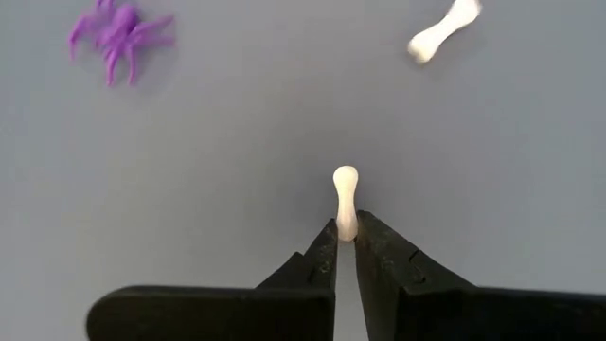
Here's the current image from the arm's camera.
Input: Camera-to-purple spider at (119, 34) range?
Output: 103 millimetres.
Input: Estimate how far from the lens point (359, 239) is.
Output: 85 millimetres.
Input: What's nearer the camera in this picture, point (523, 260) or point (280, 270)?
Output: Point (280, 270).
Input: Along the viewing direction, how far away is point (11, 224)?
Output: 111 millimetres.
Input: how far is the small white bone at (346, 198) from the grey tabletop at (237, 142) in real life
Output: 43 millimetres.
Input: depth from camera for the grey tabletop at (237, 142)
Output: 109 millimetres.
Input: Depth to the small white bone at (346, 198), please.
Output: 106 millimetres.
